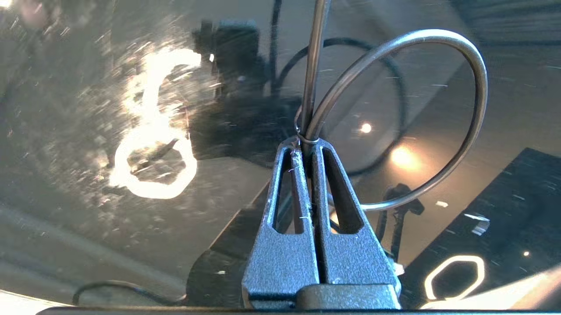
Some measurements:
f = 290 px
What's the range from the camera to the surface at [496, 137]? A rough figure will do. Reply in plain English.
0.20 m from the camera.
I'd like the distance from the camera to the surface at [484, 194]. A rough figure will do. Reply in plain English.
I'd estimate 0.21 m.
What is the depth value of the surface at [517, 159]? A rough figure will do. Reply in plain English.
It's 0.20 m away.
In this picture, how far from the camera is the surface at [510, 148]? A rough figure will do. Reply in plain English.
Around 0.20 m.
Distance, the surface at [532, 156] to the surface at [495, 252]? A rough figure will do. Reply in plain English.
About 0.08 m, straight-line.
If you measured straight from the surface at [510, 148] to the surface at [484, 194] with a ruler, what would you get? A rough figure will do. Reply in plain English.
~0.04 m
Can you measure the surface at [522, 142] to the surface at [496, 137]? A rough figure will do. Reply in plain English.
Estimated: 0.02 m.
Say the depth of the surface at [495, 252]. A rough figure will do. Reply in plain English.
The camera is 0.23 m from the surface at [495, 252].
